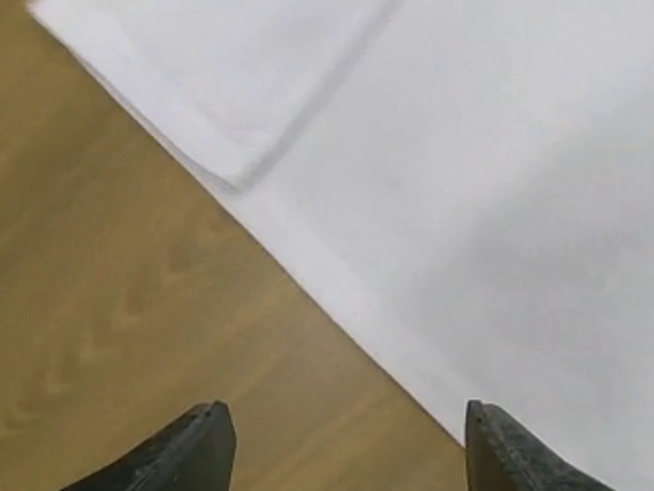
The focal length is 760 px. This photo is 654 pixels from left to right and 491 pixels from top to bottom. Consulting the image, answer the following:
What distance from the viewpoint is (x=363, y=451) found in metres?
0.30

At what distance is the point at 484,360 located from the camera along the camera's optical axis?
28.9 cm

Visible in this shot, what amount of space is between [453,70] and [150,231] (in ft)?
0.44

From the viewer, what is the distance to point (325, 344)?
0.989ft

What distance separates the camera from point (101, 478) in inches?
4.01

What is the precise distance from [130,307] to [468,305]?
0.453 feet

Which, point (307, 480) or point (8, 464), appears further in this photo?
point (8, 464)

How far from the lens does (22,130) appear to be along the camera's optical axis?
0.33 m

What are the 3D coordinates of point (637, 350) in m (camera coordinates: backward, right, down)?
(-0.277, 0.117, 0.039)

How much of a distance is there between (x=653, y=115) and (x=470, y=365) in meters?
0.11

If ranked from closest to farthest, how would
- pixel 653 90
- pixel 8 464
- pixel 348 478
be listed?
1. pixel 653 90
2. pixel 348 478
3. pixel 8 464

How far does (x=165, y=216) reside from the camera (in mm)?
314

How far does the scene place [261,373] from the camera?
30.7 cm

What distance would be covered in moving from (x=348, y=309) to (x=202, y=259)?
0.205ft

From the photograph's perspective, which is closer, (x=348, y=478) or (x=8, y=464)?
(x=348, y=478)

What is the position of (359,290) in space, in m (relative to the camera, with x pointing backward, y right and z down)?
(-0.299, 0.013, 0.018)

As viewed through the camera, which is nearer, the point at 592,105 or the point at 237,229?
the point at 592,105

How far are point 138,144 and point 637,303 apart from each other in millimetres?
205

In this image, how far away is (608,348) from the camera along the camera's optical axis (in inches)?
10.98

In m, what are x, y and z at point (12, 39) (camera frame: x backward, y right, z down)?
(-0.327, -0.127, -0.082)

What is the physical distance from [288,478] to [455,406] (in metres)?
0.07

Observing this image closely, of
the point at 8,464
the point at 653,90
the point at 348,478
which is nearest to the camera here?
the point at 653,90

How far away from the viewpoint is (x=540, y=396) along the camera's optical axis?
0.933 ft
